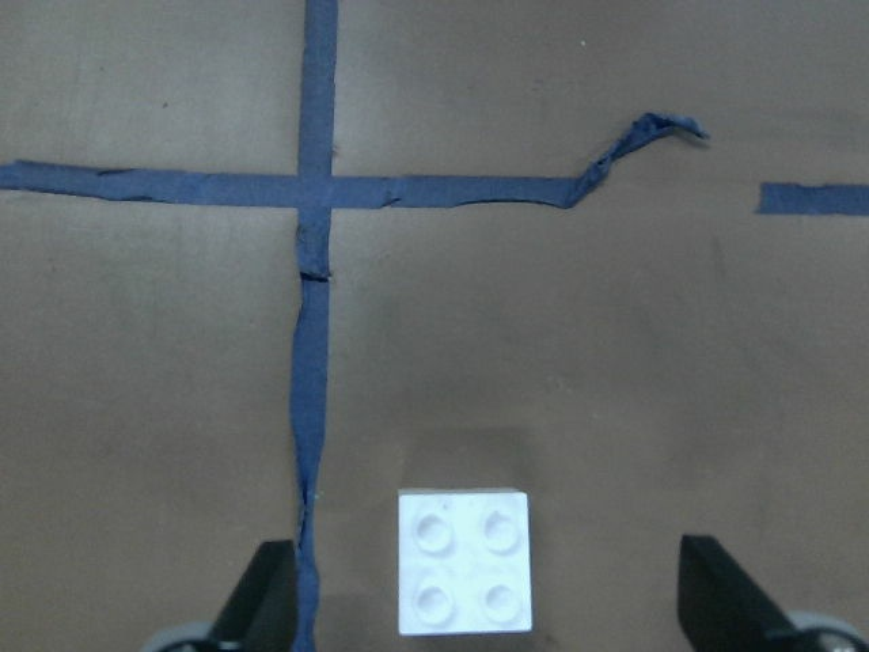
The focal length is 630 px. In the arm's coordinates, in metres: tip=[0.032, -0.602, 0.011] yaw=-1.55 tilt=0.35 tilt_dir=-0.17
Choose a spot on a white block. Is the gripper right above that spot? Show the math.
White block: at (463, 539)
Going straight down, the gripper lands at: (483, 553)
Offset right in the picture ≈ -0.006 m
Offset up in the picture ≈ 0.004 m
Picture right, in the arm's axes = (cos(yaw), sin(yaw)) = (cos(-1.55), sin(-1.55)) = (0.021, -1.000)
Picture up, in the arm's axes = (-sin(yaw), cos(yaw)) = (1.000, 0.021)
Move = offset right * picture right + offset up * picture up = -0.006 * (0.021, -1.000) + 0.004 * (1.000, 0.021) = (0.004, 0.006) m
Goal = tip + move = (0.032, -0.602) + (0.004, 0.006) = (0.036, -0.596) m
Length of the move = sqrt(0.004^2 + 0.006^2) = 0.007 m
Lined up (within 0.02 m)? 0.007 < 0.02, so yes
